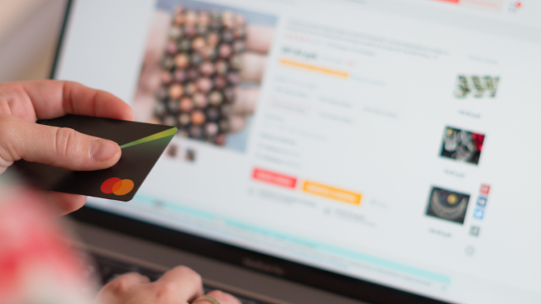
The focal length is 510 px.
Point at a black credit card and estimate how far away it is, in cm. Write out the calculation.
Location: (112, 177)
Edge pixels: (8, 170), (170, 141)
Apparent span = √((170 − 8)² + (170 − 141)²) = 165 px
True span ≈ 7.6 cm
Depth = focal length × true span ÷ apparent span = 510 × 7.6 ÷ 165 = 23.5 cm
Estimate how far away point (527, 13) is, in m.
0.292
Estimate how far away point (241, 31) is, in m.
0.339
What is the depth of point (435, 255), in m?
0.306
